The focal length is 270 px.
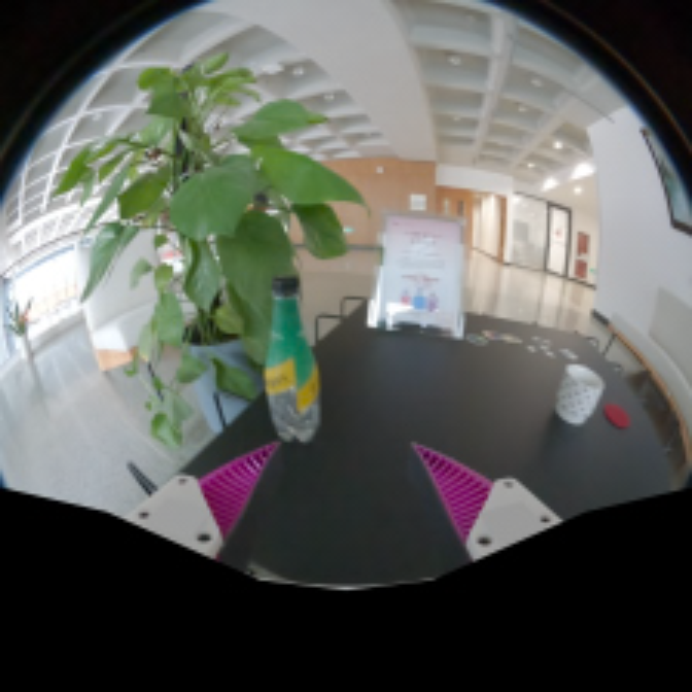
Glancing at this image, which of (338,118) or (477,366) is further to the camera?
(338,118)

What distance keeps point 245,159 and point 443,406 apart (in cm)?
57.0

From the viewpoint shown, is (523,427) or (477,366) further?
(477,366)

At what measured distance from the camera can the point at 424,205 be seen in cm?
656.2

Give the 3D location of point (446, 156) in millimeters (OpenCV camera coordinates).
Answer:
(2639, -4996, 5445)

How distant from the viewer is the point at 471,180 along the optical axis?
6103mm

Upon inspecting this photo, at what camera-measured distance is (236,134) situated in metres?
0.41

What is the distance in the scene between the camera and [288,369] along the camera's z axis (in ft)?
0.94

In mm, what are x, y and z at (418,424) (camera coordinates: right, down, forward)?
(104, 115, 371)

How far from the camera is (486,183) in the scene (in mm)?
5994

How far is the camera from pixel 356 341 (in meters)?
0.64

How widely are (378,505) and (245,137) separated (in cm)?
67.6

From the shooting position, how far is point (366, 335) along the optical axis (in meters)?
0.67

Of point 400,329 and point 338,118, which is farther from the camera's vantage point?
point 338,118

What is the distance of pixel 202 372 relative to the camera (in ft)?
1.94

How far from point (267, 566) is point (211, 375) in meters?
0.63

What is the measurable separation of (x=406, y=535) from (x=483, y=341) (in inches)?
22.68

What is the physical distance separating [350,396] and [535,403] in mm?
348

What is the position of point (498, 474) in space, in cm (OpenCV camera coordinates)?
(19.2, 16.2, 27.1)

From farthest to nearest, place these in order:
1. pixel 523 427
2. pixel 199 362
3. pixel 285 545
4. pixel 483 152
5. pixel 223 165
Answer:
1. pixel 483 152
2. pixel 199 362
3. pixel 223 165
4. pixel 523 427
5. pixel 285 545

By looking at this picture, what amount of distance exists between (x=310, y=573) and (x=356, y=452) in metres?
0.17

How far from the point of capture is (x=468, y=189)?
20.925 ft

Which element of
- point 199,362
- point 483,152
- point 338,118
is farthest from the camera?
point 483,152
